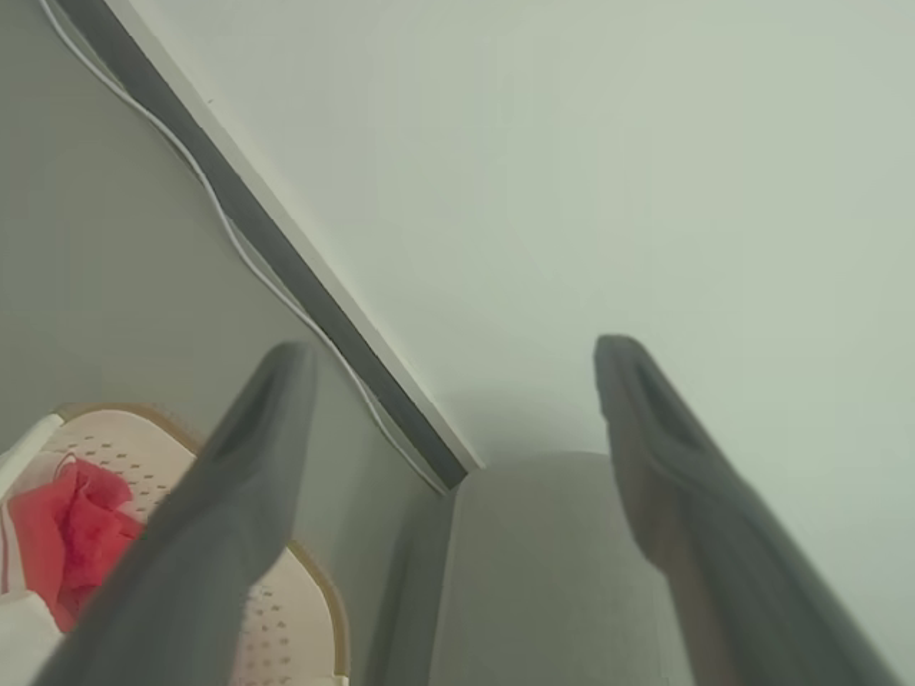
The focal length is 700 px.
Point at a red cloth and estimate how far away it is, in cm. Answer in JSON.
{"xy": [76, 532], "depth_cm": 44.6}
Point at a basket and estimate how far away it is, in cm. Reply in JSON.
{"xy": [120, 436], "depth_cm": 45.4}
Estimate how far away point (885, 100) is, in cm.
65.0
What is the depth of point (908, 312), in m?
0.77
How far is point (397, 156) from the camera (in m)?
0.76
